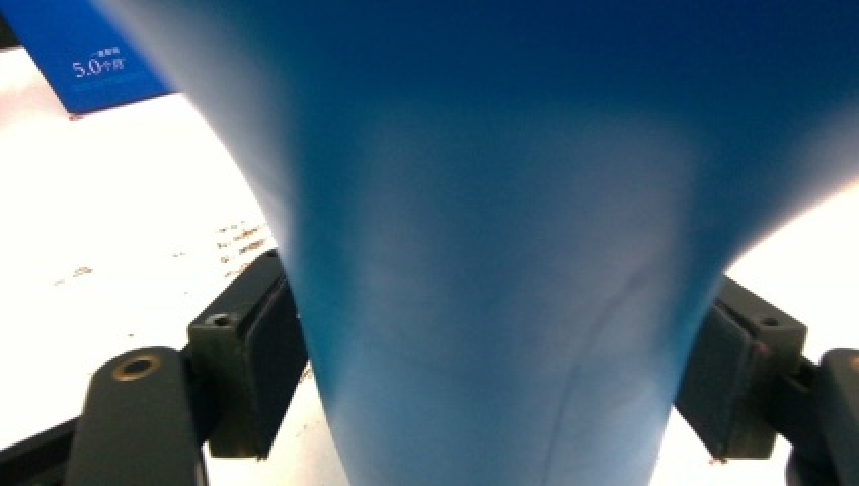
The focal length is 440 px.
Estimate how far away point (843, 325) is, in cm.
16.1
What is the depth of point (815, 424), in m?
0.062
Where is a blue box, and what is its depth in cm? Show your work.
Location: (92, 51)
Endpoints: (48, 82), (111, 25)
Size in the image = sqrt((111 - 48)^2 + (82 - 25)^2) = 85 px
Actual size: about 6.1 cm
Depth = focal length * actual size / size in the image = 440 * 6.1 / 85 = 31.6 cm
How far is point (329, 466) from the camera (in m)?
0.137
